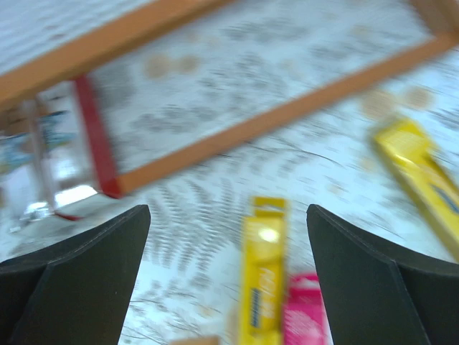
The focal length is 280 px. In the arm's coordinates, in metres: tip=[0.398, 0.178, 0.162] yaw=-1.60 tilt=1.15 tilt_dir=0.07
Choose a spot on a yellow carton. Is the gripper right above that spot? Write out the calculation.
Yellow carton: at (265, 229)
Going straight down, the gripper lands at: (256, 229)
Offset right in the image ≈ 0.009 m
Offset up in the image ≈ -0.001 m
Image right, in the arm's axes = (cos(yaw), sin(yaw)) = (cos(-1.60), sin(-1.60)) = (-0.029, -1.000)
Image up, in the arm's axes = (-sin(yaw), cos(yaw)) = (1.000, -0.029)
Move = offset right · image right + offset up · image up = 0.009 · (-0.029, -1.000) + (-0.001) · (1.000, -0.029) = (-0.001, -0.009) m
Goal = tip + move = (0.398, 0.178) + (-0.001, -0.009) = (0.397, 0.169) m
Distance to move = √((-0.001)² + (-0.009)²) = 0.009 m
Lined up (within 0.02 m)? 0.009 < 0.02, so yes
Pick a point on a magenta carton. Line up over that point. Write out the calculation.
Magenta carton: at (305, 323)
Going straight down, the gripper lands at: (256, 229)
Offset right in the image ≈ 0.039 m
Offset up in the image ≈ -0.078 m
Image right, in the arm's axes = (cos(yaw), sin(yaw)) = (cos(-1.60), sin(-1.60)) = (-0.029, -1.000)
Image up, in the arm's axes = (-sin(yaw), cos(yaw)) = (1.000, -0.029)
Move = offset right · image right + offset up · image up = 0.039 · (-0.029, -1.000) + (-0.078) · (1.000, -0.029) = (-0.079, -0.037) m
Goal = tip + move = (0.398, 0.178) + (-0.079, -0.037) = (0.319, 0.141) m
Distance to move = √((-0.079)² + (-0.037)²) = 0.087 m
Lined up to begin with (within 0.02 m)? 0.087 ≥ 0.02, so no
